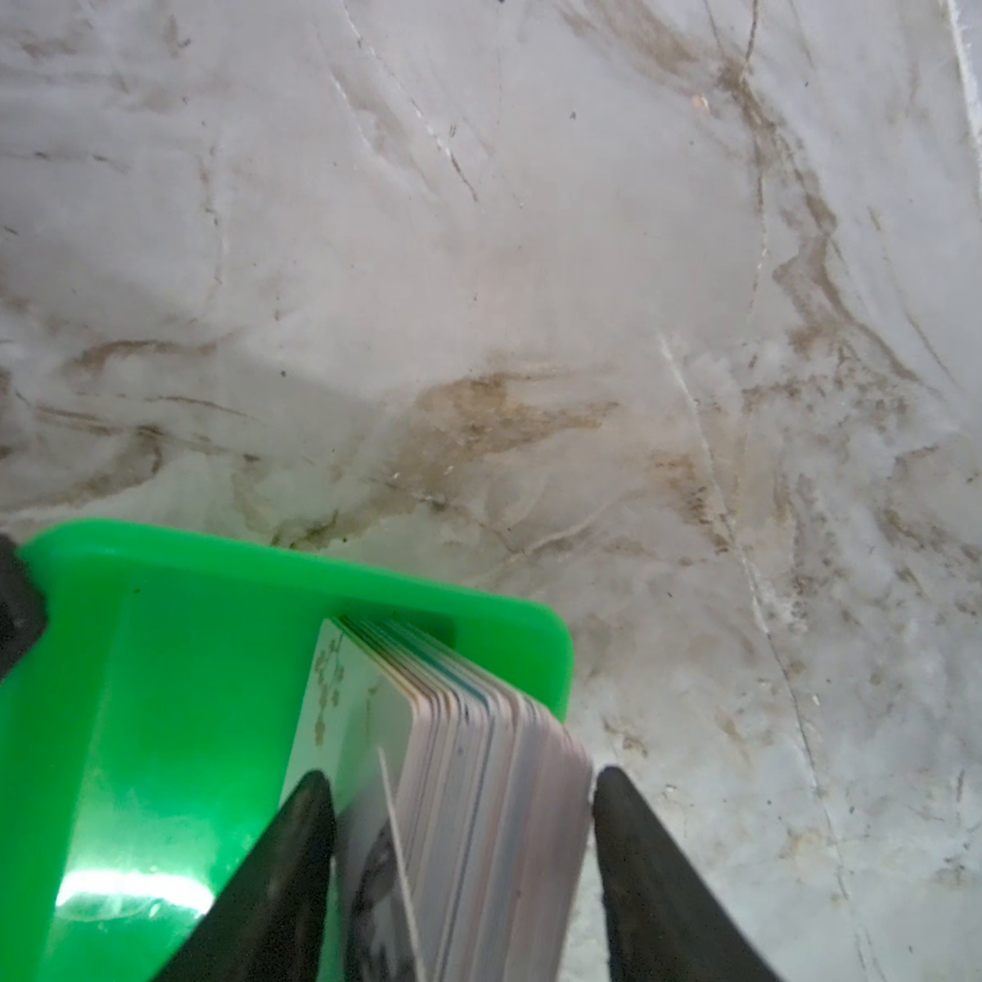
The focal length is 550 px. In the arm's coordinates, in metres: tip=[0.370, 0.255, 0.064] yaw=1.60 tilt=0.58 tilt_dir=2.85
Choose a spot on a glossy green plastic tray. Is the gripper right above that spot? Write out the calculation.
Glossy green plastic tray: pixel (66, 908)
Where the gripper would land: (470, 802)
Gap right in the image ≈ -0.077 m
Gap up in the image ≈ -0.029 m
Image right, in the arm's axes = (cos(yaw), sin(yaw)) = (cos(1.60), sin(1.60)) = (-0.029, 1.000)
Image up, in the arm's axes = (-sin(yaw), cos(yaw)) = (-1.000, -0.029)
Move = gap right × image right + gap up × image up = -0.077 × (-0.029, 1.000) + (-0.029) × (-1.000, -0.029) = (0.031, -0.076) m
Goal = tip + move = (0.370, 0.255) + (0.031, -0.076) = (0.401, 0.179) m
Distance to move = √(0.031² + (-0.076)²) = 0.082 m
Lined up (within 0.02 m)? 0.082 ≥ 0.02, so no
